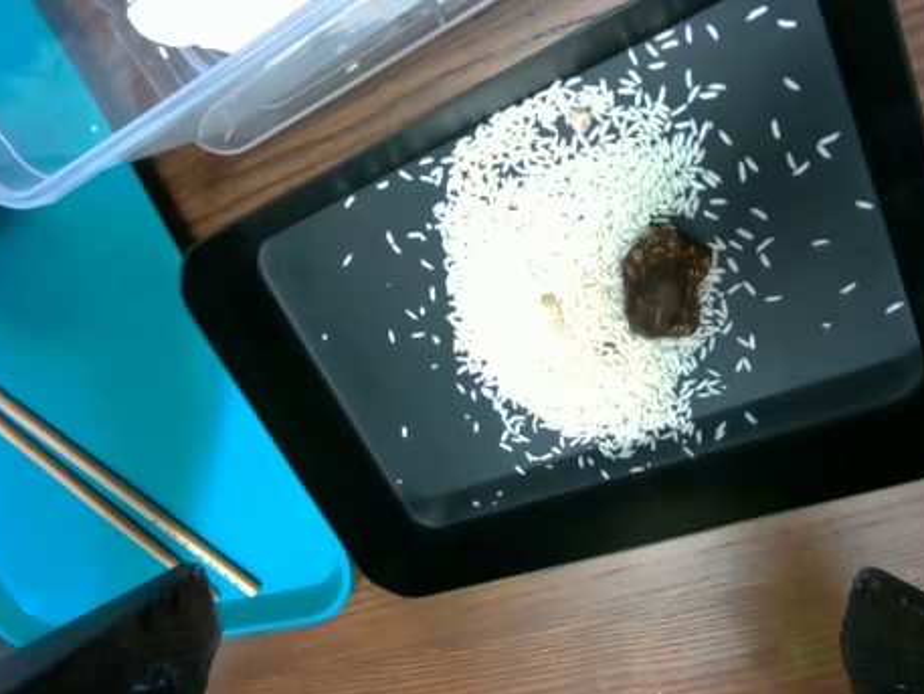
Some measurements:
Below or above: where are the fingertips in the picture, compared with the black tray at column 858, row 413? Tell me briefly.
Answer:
In the picture, the fingertips are below the black tray at column 858, row 413.
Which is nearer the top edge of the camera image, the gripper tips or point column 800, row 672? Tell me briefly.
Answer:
The gripper tips are closer to the top edge than point column 800, row 672.
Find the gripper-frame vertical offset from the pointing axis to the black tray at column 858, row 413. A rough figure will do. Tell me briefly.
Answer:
The gripper should go 60 millimetres down.
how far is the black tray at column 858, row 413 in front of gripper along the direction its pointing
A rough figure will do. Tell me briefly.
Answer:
Approximately 165 millimetres.
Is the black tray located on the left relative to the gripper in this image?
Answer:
Nope.
